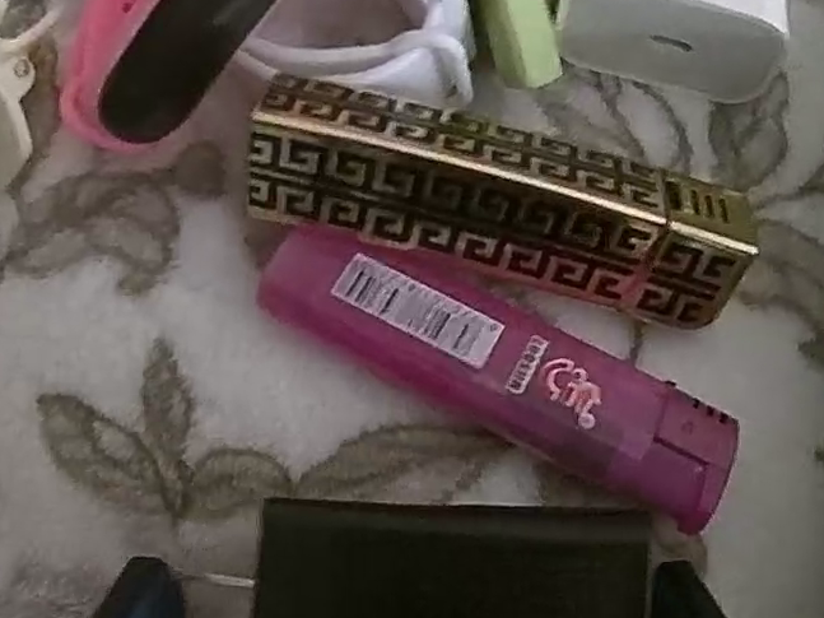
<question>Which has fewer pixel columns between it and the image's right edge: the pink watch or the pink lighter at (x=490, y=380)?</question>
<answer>the pink lighter</answer>
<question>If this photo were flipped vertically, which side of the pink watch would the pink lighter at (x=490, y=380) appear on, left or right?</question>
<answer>right</answer>
